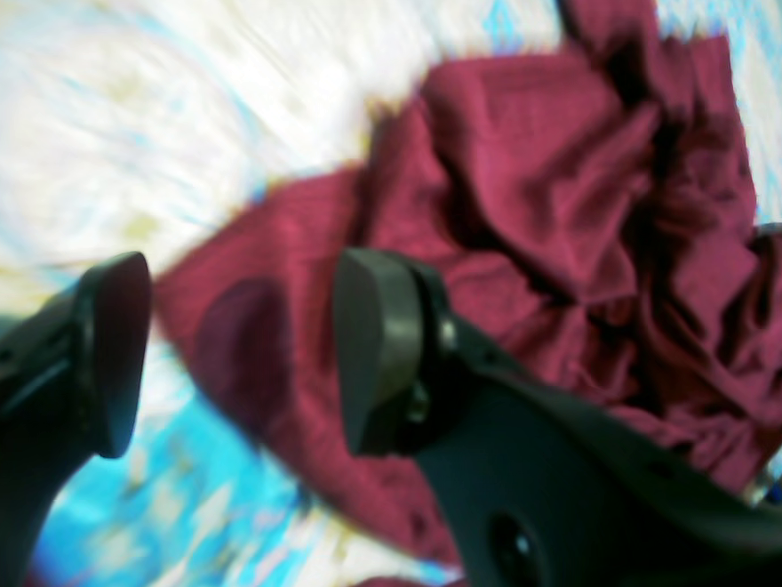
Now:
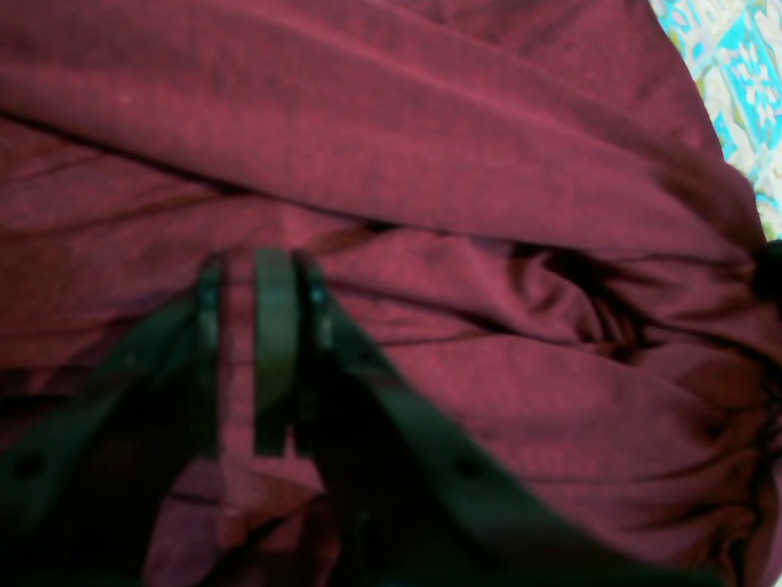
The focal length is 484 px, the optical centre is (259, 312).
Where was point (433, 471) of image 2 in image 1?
on the gripper
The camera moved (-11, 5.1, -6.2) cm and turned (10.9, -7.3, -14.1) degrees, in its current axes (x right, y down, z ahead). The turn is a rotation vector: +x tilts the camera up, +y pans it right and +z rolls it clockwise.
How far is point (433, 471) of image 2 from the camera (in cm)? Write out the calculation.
Match in image 1: it moves with the camera, so can't triangulate
Depth by eye ≈ 6.2 cm
